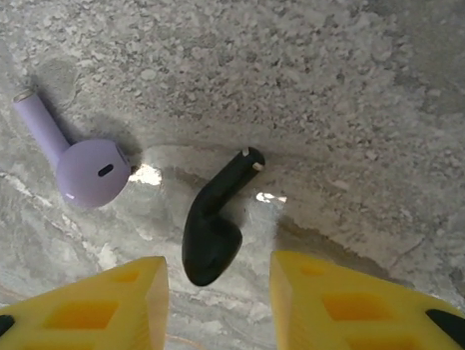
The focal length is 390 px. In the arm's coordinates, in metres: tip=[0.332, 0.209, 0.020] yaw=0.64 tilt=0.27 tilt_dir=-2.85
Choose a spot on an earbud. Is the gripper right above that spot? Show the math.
Earbud: pixel (211, 243)
Spot straight below the gripper: (218, 271)
Gap right in the picture ≈ -0.001 m
Gap up in the picture ≈ 0.009 m
Picture right, in the arm's axes = (cos(yaw), sin(yaw)) = (cos(0.64), sin(0.64)) = (0.802, 0.597)
Picture up, in the arm's axes = (-sin(yaw), cos(yaw)) = (-0.597, 0.802)
Move = gap right * picture right + gap up * picture up = -0.001 * (0.802, 0.597) + 0.009 * (-0.597, 0.802) = (-0.006, 0.007) m
Goal = tip + move = (0.332, 0.209) + (-0.006, 0.007) = (0.326, 0.216) m
Length of the move = sqrt((-0.006)^2 + 0.007^2) = 0.009 m
Lined up (within 0.02 m)? 0.009 < 0.02, so yes
